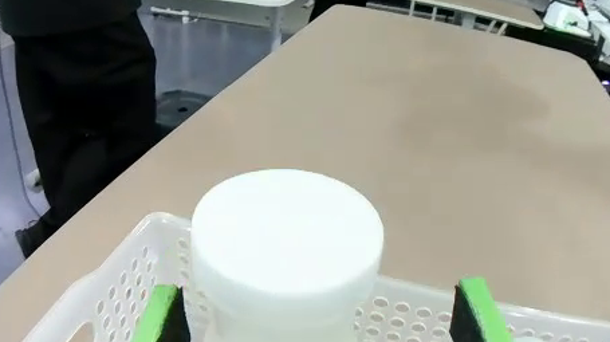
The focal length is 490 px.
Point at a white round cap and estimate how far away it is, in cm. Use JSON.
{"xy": [286, 240], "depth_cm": 11.9}
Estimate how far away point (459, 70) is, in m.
0.784
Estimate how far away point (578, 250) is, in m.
0.405
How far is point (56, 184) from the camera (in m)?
1.203
